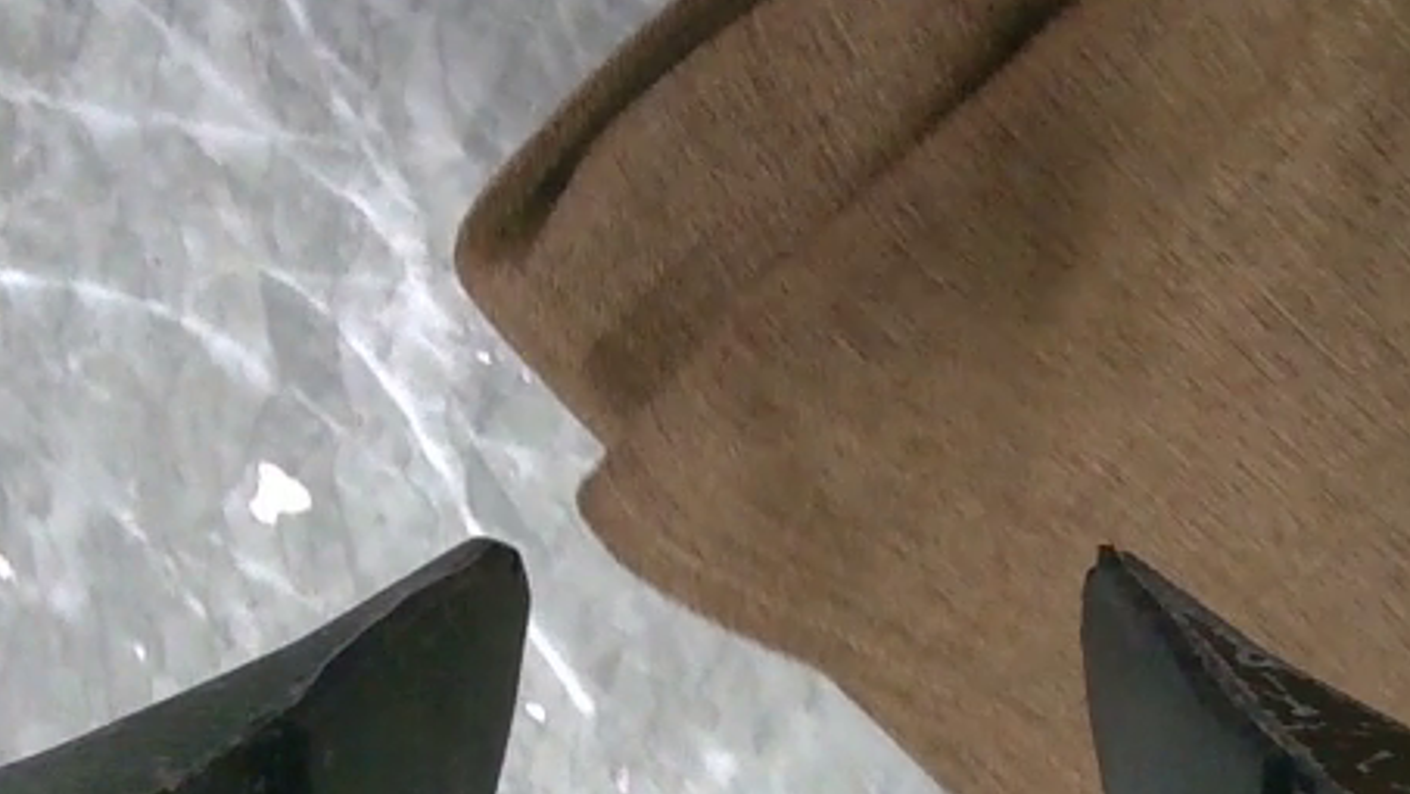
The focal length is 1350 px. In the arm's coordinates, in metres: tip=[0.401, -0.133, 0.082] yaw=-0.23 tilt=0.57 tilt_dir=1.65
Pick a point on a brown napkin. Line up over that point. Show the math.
Brown napkin: pixel (1392, 169)
Spot straight below the gripper: (900, 378)
Error right in the image ≈ 0.069 m
Error up in the image ≈ 0.036 m
Image right, in the arm's axes = (cos(yaw), sin(yaw)) = (cos(-0.23), sin(-0.23)) = (0.974, -0.228)
Image up, in the arm's axes = (-sin(yaw), cos(yaw)) = (0.228, 0.974)
Move = error right × image right + error up × image up = 0.069 × (0.974, -0.228) + 0.036 × (0.228, 0.974) = (0.075, 0.019) m
Goal = tip + move = (0.401, -0.133) + (0.075, 0.019) = (0.476, -0.114) m
Length of the move = √(0.075² + 0.019²) = 0.077 m
Lined up before moving (within 0.02 m)? 0.077 ≥ 0.02, so no
